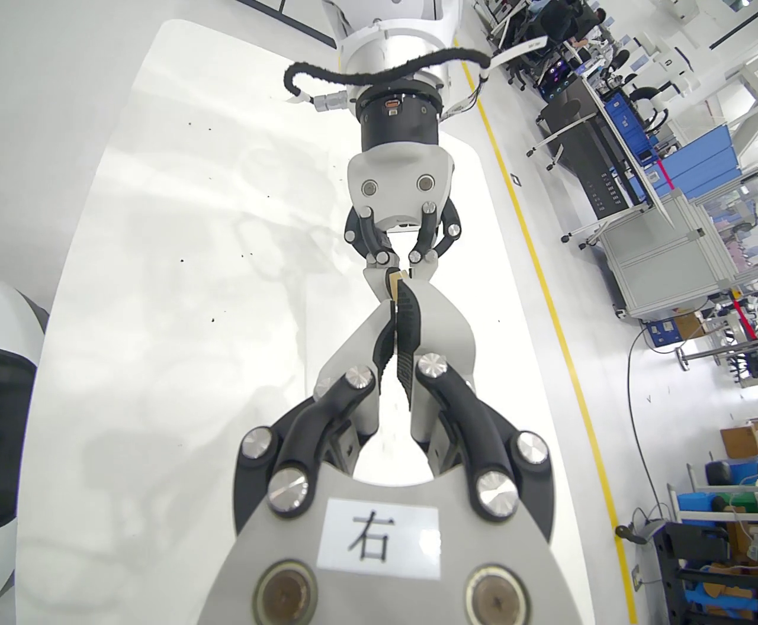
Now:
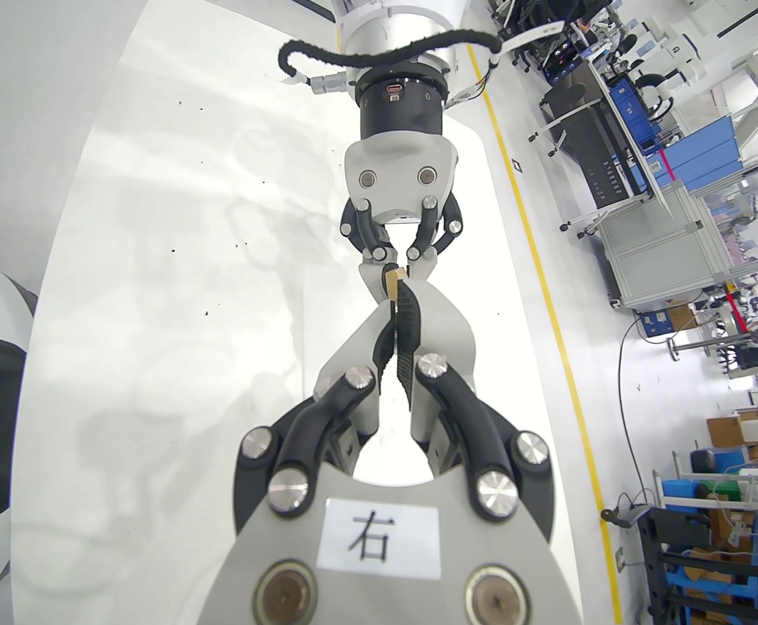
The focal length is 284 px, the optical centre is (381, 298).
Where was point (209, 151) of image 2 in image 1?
[217, 169]
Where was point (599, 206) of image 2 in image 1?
[599, 217]
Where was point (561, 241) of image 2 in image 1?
[563, 253]
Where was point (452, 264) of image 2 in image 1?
[454, 274]
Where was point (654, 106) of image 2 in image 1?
[649, 118]
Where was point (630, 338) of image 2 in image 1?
[638, 348]
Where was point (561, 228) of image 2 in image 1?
[562, 240]
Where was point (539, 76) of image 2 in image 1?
[534, 93]
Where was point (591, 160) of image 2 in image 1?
[589, 172]
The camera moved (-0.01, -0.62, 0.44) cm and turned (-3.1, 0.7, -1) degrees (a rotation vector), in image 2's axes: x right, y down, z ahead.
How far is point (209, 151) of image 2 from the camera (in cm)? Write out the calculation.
In image 1: (217, 169)
Lens distortion: too large to triangulate
Estimated depth ≈ 30.2 cm
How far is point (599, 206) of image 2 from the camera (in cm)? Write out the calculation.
In image 1: (599, 217)
Lens distortion: small
With the camera's turn undone = (599, 217) rotated by (3.1, -0.7, 1) degrees = (599, 205)
Parallax in y = 205 - 206 = -1 px, too small to triangulate
Estimated depth ≈ 229.2 cm
